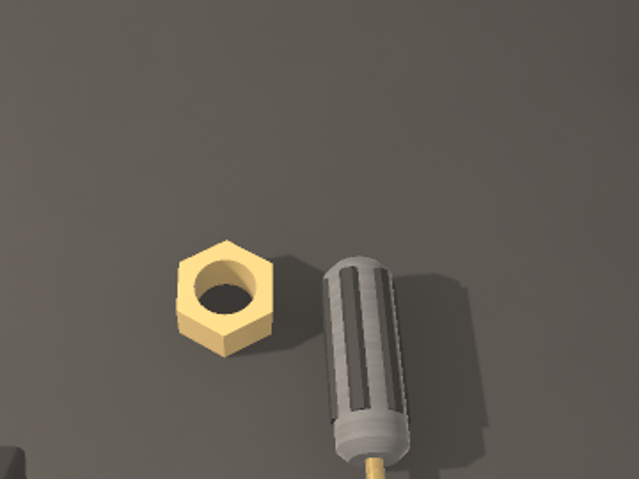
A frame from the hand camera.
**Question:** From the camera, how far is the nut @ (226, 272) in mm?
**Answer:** 269

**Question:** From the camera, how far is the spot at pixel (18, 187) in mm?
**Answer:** 288

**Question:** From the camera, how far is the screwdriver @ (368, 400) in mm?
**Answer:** 239

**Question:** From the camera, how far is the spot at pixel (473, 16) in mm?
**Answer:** 336

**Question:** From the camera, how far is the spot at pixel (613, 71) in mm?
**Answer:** 326

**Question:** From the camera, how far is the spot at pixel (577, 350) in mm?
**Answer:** 272

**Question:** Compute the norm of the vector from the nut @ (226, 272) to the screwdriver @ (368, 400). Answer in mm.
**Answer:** 57

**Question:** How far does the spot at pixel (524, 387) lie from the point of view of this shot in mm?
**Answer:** 265

